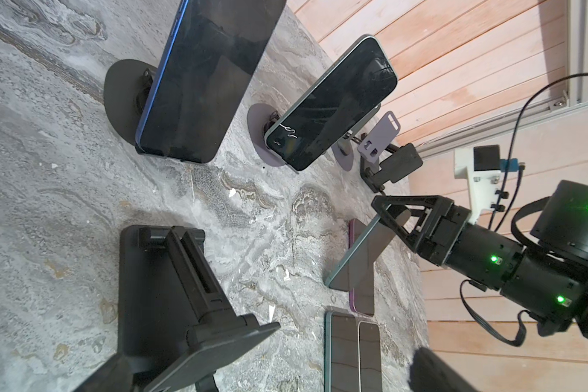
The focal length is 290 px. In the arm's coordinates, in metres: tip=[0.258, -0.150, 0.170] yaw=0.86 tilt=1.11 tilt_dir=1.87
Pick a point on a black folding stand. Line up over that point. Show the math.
Black folding stand: pixel (161, 293)
Spot straight below the gripper: (104, 345)
Error right in the image ≈ 0.032 m
Error up in the image ≈ 0.033 m
Image right, in the arm's axes = (cos(yaw), sin(yaw)) = (cos(0.86), sin(0.86)) = (0.652, 0.758)
Image up, in the arm's axes = (-sin(yaw), cos(yaw)) = (-0.758, 0.652)
Move = error right × image right + error up × image up = 0.032 × (0.652, 0.758) + 0.033 × (-0.758, 0.652) = (-0.004, 0.046) m
Goal = tip + move = (0.258, -0.150) + (-0.004, 0.046) = (0.254, -0.104) m
Length of the move = √((-0.004)² + 0.046²) = 0.046 m
Already lined up (within 0.02 m)? 0.046 ≥ 0.02, so no
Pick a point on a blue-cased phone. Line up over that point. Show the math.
Blue-cased phone: pixel (210, 50)
Spot straight below the gripper: (104, 345)
Error right in the image ≈ 0.000 m
Error up in the image ≈ 0.174 m
Image right, in the arm's axes = (cos(yaw), sin(yaw)) = (cos(0.86), sin(0.86)) = (0.652, 0.758)
Image up, in the arm's axes = (-sin(yaw), cos(yaw)) = (-0.758, 0.652)
Move = error right × image right + error up × image up = 0.000 × (0.652, 0.758) + 0.174 × (-0.758, 0.652) = (-0.132, 0.113) m
Goal = tip + move = (0.258, -0.150) + (-0.132, 0.113) = (0.126, -0.037) m
Length of the move = √((-0.132)² + 0.113²) = 0.174 m
Already lined up (within 0.02 m)? 0.174 ≥ 0.02, so no
